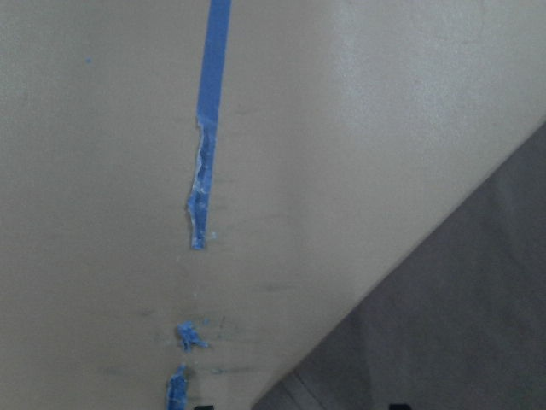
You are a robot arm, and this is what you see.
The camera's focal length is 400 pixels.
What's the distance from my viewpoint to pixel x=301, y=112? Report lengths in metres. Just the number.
0.184
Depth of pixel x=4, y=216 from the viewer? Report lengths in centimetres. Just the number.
16.5
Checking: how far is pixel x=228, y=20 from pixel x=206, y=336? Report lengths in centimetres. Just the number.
14.5
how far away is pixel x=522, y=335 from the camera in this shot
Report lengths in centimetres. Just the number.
17.4
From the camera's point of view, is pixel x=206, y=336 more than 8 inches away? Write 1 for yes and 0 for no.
0
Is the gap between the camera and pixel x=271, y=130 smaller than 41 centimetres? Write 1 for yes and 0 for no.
1
